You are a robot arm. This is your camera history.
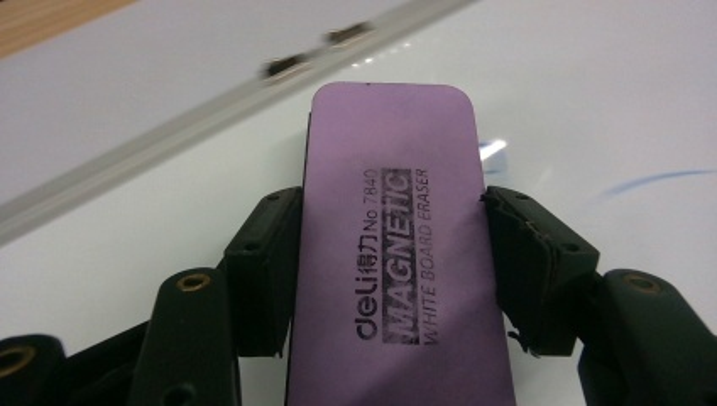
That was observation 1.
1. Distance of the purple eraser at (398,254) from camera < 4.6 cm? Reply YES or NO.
NO
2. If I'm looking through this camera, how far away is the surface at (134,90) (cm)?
17.9 cm
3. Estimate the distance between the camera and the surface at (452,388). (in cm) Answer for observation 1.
7.3 cm
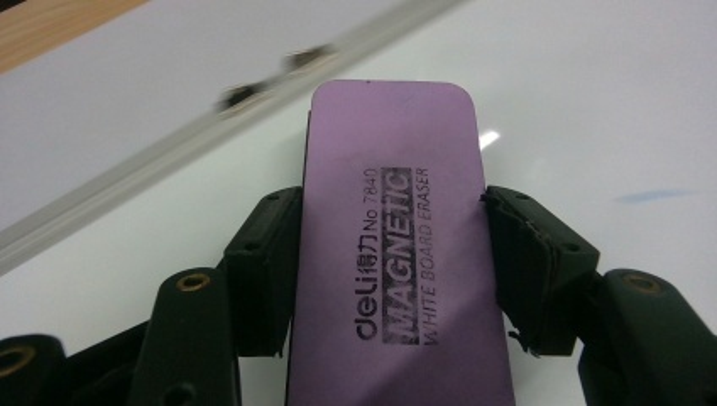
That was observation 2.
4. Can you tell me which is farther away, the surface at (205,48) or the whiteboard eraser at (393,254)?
the surface at (205,48)
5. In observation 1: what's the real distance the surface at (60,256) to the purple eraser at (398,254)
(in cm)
12.9 cm
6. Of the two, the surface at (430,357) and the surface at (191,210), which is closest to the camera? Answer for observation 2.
the surface at (430,357)
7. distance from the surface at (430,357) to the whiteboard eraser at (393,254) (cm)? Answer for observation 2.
2.3 cm
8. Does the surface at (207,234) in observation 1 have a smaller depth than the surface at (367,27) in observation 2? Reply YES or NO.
YES
